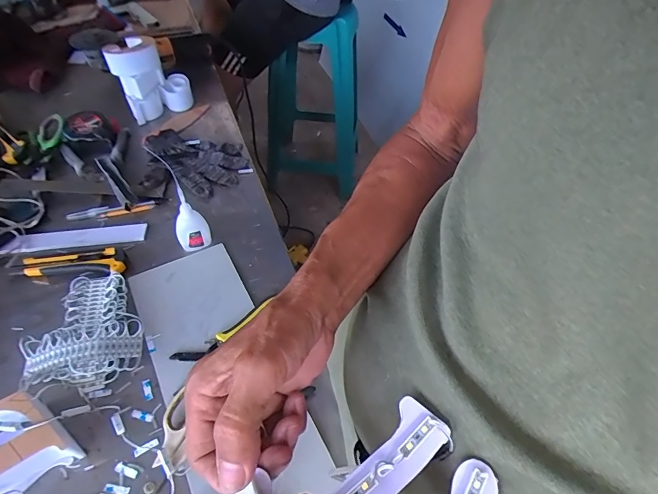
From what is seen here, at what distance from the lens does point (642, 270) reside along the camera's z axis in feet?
0.534

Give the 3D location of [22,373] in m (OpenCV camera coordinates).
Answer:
(-0.364, 0.149, 0.478)

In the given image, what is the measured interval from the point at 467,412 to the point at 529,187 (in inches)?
4.82

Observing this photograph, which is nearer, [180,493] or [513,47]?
[513,47]

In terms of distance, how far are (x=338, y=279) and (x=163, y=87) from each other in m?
0.694

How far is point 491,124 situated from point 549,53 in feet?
0.155

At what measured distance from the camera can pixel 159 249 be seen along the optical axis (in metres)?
0.600

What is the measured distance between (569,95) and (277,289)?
1.469ft

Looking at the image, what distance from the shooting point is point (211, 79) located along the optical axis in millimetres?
924

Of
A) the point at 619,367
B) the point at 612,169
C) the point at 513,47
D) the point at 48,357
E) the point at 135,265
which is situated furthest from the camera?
the point at 135,265

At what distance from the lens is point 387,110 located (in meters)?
1.935

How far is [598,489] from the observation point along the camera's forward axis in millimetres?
192

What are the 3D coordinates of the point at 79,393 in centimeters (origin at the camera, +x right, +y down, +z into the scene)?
(-28.8, 16.9, 46.5)

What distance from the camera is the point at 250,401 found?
0.211 metres

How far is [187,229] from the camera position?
0.570 meters

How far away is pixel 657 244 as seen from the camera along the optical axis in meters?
0.154

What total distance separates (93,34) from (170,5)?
45.2 cm

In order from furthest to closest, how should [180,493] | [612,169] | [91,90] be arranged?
[91,90], [180,493], [612,169]

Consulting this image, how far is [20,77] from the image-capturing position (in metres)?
0.858

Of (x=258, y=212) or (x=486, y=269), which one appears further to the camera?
(x=258, y=212)

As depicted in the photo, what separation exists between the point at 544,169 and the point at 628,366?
96 mm

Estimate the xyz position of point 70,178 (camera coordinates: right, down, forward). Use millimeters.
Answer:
(-423, -112, 661)

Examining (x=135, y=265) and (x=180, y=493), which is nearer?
(x=180, y=493)
